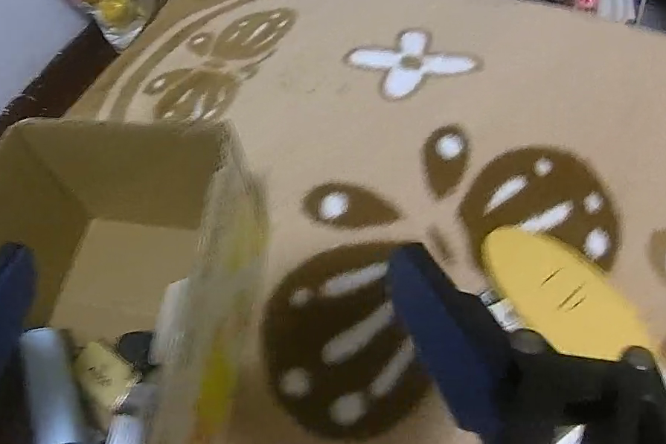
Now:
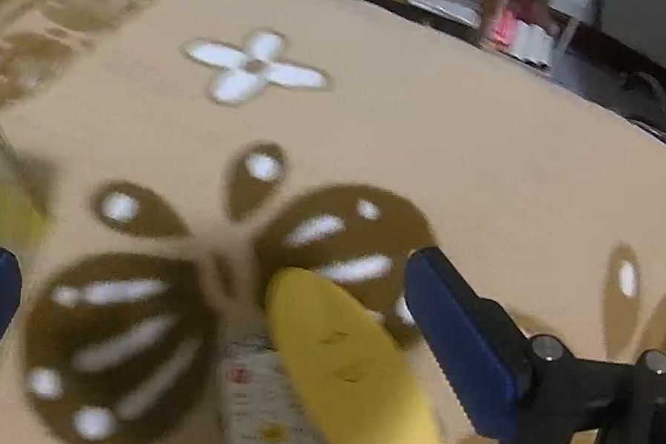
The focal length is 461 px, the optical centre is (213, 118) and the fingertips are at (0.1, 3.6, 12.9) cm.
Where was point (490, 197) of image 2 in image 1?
[634, 138]
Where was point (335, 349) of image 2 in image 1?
[554, 284]
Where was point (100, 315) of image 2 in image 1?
[338, 307]
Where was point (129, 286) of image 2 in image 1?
[360, 275]
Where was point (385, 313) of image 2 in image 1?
[580, 248]
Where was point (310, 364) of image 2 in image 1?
[538, 301]
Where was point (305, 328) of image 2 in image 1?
[525, 273]
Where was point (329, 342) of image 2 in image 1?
[548, 279]
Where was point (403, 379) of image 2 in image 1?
[612, 295]
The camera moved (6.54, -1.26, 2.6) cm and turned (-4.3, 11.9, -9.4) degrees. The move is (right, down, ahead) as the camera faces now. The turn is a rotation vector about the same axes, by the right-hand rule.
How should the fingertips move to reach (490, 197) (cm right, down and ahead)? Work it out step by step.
Same point in image 1: (634, 138)
Lens distortion: too large to triangulate
Depth ≈ 27.4 cm
Right of the camera ≈ 19.1 cm
Down from the camera ≈ 5.4 cm
From the fingertips = (right, down, depth) - fingertips = (19.1, 5.4, 27.4) - (0.1, 3.6, 12.9) = (19.0, 1.8, 14.5) cm
Would the fingertips close on that exact spot? no
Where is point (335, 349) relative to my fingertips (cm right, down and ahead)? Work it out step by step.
Same point in image 1: (554, 284)
Lens distortion: too large to triangulate
Depth ≈ 19.8 cm
Right of the camera ≈ 5.9 cm
Down from the camera ≈ 11.2 cm
From the fingertips = (right, down, depth) - fingertips = (5.9, 11.2, 19.8) - (0.1, 3.6, 12.9) = (5.8, 7.6, 6.9) cm
Would the fingertips close on that exact spot? no
